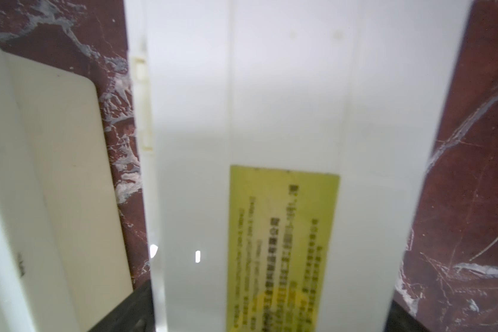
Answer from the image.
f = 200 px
If I wanted my jaws lined up with the yellow-green label at (282, 203), how far would I slide sideways in cm?
0.7cm right
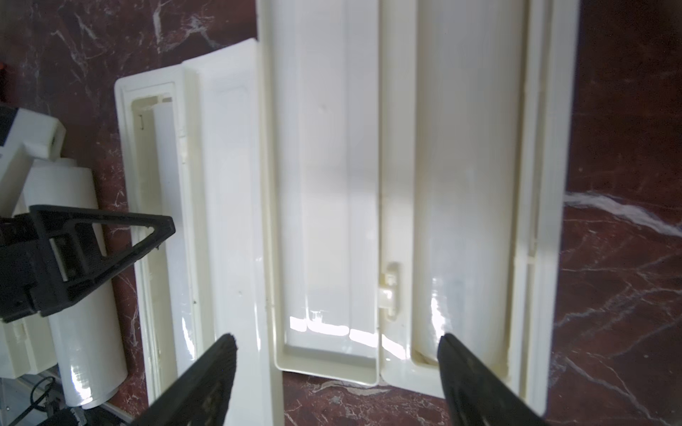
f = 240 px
If I wanted my jaws lined up with the plastic wrap roll at (86, 330), how far would I slide sideways?
A. 34.6cm right B. 34.6cm left
B. 34.6cm left
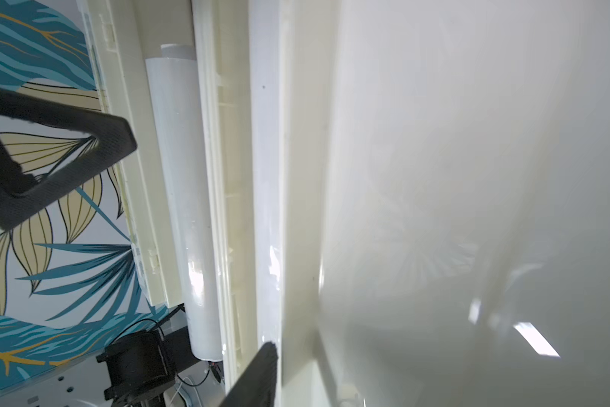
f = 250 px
If I wanted my jaws lined up with the plastic wrap roll at (172, 73), how far would I slide sideways?
A. 14.1cm right B. 14.1cm left
B. 14.1cm left
